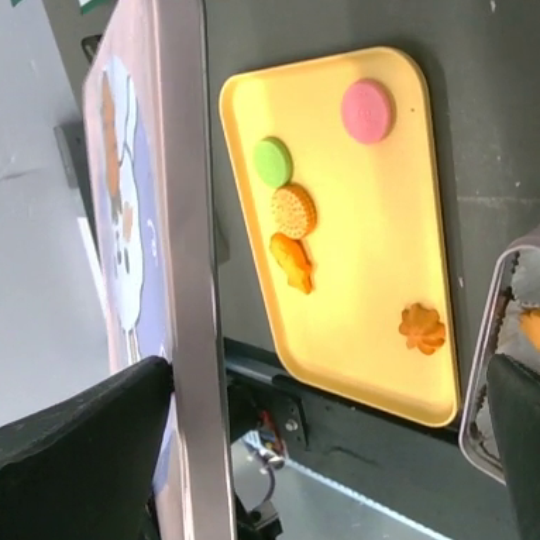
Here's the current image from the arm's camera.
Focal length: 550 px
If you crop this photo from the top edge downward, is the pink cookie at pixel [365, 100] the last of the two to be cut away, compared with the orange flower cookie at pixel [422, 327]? no
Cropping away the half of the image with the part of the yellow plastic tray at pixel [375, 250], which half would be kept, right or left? left
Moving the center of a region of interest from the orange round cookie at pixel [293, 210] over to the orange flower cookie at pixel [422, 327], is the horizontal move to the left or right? right
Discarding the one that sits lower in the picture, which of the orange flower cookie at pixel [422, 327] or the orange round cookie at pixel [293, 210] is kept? the orange round cookie
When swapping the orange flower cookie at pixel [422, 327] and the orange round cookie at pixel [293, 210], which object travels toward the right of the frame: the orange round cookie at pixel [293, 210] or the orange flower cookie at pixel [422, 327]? the orange round cookie
